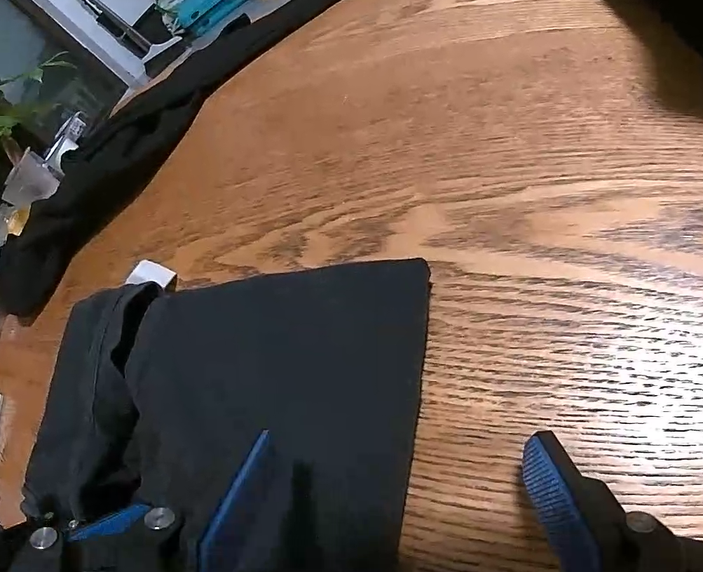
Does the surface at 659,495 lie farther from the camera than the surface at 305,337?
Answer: no
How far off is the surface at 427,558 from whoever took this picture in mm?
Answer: 130
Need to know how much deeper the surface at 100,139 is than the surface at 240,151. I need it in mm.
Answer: 99
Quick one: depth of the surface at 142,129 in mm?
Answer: 409
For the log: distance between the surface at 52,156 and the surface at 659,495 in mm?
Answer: 841
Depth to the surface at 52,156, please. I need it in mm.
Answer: 589
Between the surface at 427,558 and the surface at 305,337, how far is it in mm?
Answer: 109
